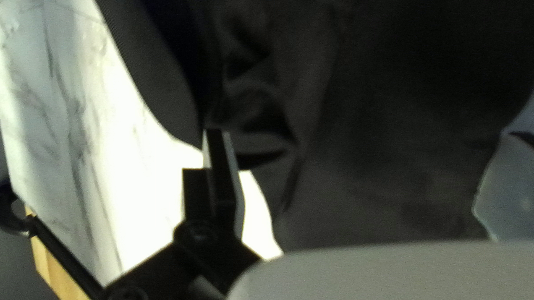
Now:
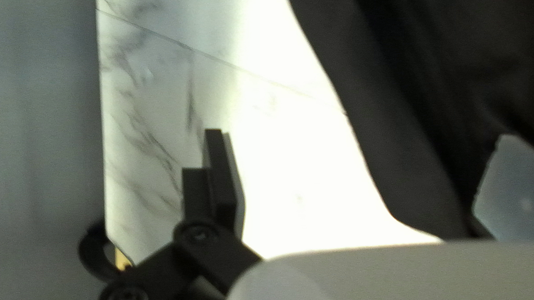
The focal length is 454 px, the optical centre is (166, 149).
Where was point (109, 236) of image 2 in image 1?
[14, 189]
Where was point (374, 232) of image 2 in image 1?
[187, 155]
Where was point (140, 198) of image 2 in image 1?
[29, 149]
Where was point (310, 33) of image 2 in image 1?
out of view
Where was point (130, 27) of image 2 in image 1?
out of view
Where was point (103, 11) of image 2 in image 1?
out of view
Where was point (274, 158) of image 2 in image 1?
[113, 96]
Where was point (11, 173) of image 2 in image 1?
out of view
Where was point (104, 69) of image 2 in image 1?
out of view
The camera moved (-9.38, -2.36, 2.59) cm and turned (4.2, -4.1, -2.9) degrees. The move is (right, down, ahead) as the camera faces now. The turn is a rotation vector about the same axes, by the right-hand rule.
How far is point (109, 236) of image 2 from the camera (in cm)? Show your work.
Same point in image 1: (14, 189)
Lens distortion: small
Without the rotation = (14, 189) rotated by (-4.2, 4.1, 2.9) degrees = (46, 215)
Shift in x = 46 - 109 = -63 px
Pixels from centre = 46 - 166 = -120 px
Depth = (focal length · move right - pixels from centre · move ahead) / shift = (454 · (-9.38) - (-120) · 2.59) / (-63) = (-4258.52 - (-310.8)) / (-63) = -3947.72 / (-63) = 62.7 cm
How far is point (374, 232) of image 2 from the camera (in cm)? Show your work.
Same point in image 1: (187, 155)
Lens distortion: small
Without the rotation = (187, 155) rotated by (-4.2, 4.1, 2.9) degrees = (219, 190)
Shift in x = 219 - 374 = -155 px
Pixels from centre = 219 - 166 = 53 px
Depth = (focal length · move right - pixels from centre · move ahead) / shift = (454 · (-9.38) - 53 · 2.59) / (-155) = (-4258.52 - 137.27) / (-155) = -4395.79 / (-155) = 28.4 cm
